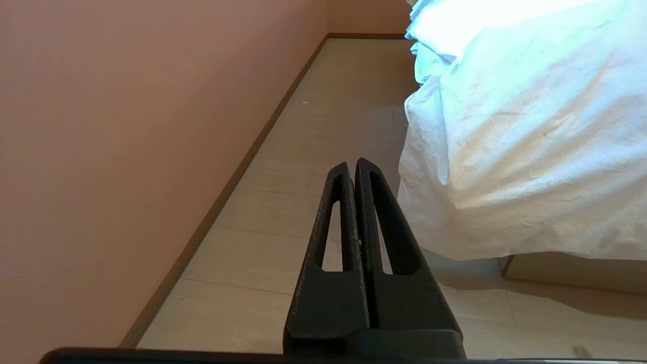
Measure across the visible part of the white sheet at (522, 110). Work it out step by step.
Physical size ≈ 40.3 cm
Edges: (522, 20), (522, 252)
Size in pixels = 252 − 20 = 232 px
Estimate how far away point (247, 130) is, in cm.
130.4
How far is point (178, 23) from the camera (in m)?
0.829
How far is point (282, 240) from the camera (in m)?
0.993
